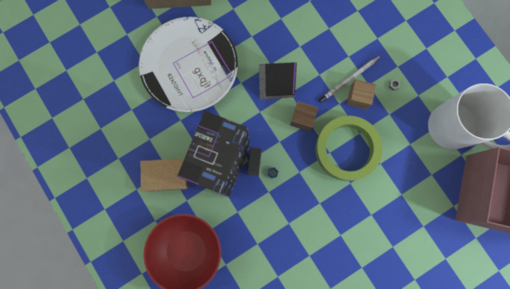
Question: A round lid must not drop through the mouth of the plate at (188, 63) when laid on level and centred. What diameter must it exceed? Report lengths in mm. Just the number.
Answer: 158

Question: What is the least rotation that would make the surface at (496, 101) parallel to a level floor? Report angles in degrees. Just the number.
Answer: 90

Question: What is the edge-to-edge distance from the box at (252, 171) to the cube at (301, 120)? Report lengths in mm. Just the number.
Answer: 68

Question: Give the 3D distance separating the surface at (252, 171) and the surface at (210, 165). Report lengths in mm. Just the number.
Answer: 104

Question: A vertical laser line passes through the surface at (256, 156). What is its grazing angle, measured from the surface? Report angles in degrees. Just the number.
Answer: 90

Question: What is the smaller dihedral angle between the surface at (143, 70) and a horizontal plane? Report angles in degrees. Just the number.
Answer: 32

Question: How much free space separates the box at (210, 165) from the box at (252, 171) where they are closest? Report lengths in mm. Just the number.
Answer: 7

